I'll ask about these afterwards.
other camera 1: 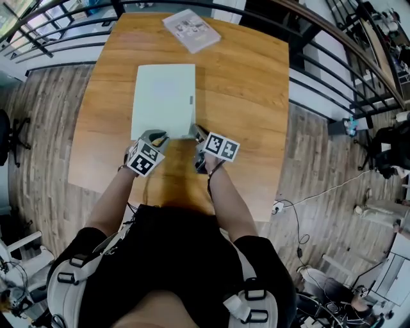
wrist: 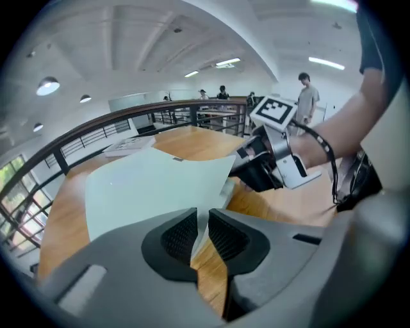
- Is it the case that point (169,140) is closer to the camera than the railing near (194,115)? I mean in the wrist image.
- Yes.
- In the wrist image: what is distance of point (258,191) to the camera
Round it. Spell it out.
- Eighteen centimetres.
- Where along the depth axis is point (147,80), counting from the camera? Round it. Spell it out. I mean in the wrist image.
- Four hundred seventy-seven centimetres.
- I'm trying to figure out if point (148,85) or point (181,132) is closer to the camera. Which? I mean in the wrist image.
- Point (181,132).
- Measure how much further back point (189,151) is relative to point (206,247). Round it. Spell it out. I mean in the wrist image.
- Twenty-nine centimetres.
